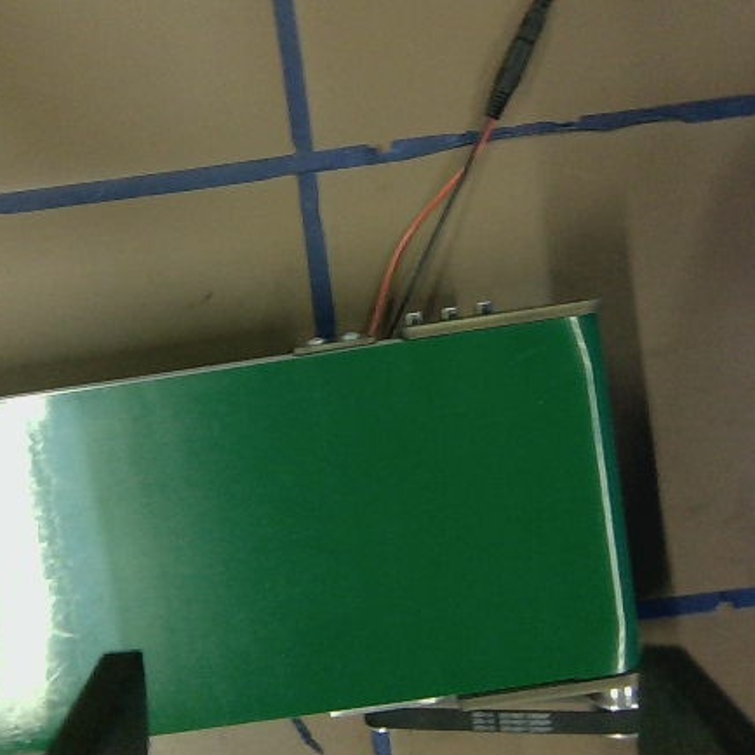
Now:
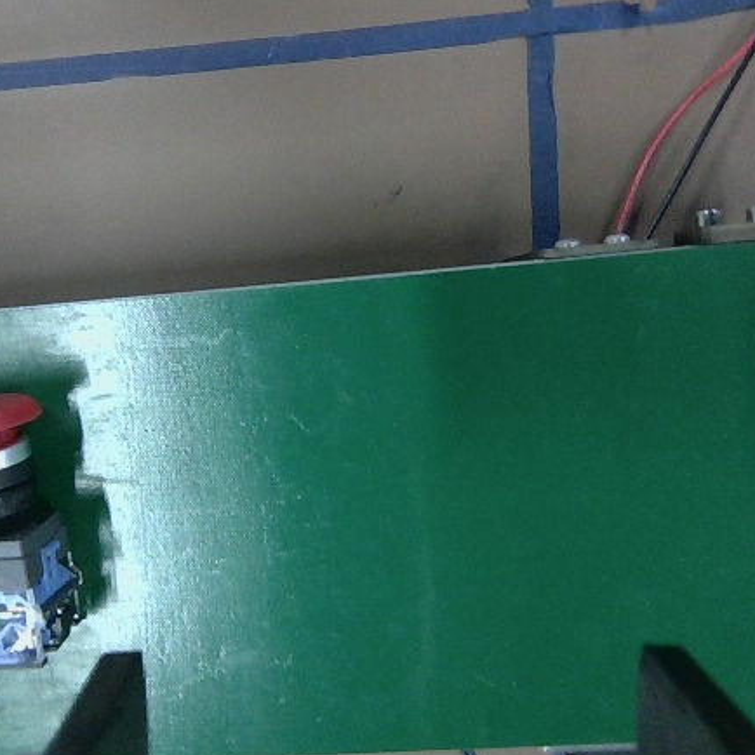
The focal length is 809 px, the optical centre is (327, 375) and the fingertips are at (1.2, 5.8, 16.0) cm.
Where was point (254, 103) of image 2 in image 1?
[89, 232]
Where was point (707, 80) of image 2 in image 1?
[432, 201]
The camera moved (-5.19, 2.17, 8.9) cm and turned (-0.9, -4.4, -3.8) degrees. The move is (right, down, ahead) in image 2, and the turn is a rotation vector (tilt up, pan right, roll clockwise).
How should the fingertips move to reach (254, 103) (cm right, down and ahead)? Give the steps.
Match in image 1: (89, 232)
Lens distortion: small
With the camera's turn undone = (89, 232) rotated by (0.9, 4.4, 3.8) degrees = (165, 208)
Shift in y = 208 - 103 = 105 px
Pixels from centre = 208 - 375 = -167 px
Depth = (focal length * move down - pixels from centre * move ahead) / shift = (809 * 2.17 - (-167) * 8.9) / 105 = (1755.53 - (-1486.3)) / 105 = 3241.83 / 105 = 30.9 cm
Right of the camera = (x - centre x) * depth / focal length = (254 - 327) * 30.9 / 809 = -2.8 cm
Down from the camera = (y - centre y) * depth / focal length = (103 - 375) * 30.9 / 809 = -10.4 cm
Offset = (right, down, depth) - fingertips = (-2.8, -10.4, 30.9) - (1.2, 5.8, 16.0) = (-4.0, -16.2, 14.9) cm
Between the fingers? no
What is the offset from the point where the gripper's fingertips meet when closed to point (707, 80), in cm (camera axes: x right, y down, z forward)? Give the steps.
Match in image 1: (432, 201)
Lens distortion: small
With the camera's turn undone = (432, 201) rotated by (0.9, 4.4, 3.8) degrees = (508, 195)
Shift in x = 508 - 707 = -199 px
Pixels from centre = 508 - 327 = 181 px
Depth = (focal length * move right - pixels from centre * move ahead) / shift = (809 * (-5.19) - 181 * 8.9) / (-199) = (-4198.71 - 1610.9) / (-199) = -5809.61 / (-199) = 29.2 cm
Right of the camera = (x - centre x) * depth / focal length = (707 - 327) * 29.2 / 809 = 13.7 cm
Down from the camera = (y - centre y) * depth / focal length = (80 - 375) * 29.2 / 809 = -10.6 cm
Offset = (right, down, depth) - fingertips = (13.7, -10.6, 29.2) - (1.2, 5.8, 16.0) = (12.5, -16.4, 13.2) cm
Between the fingers? no
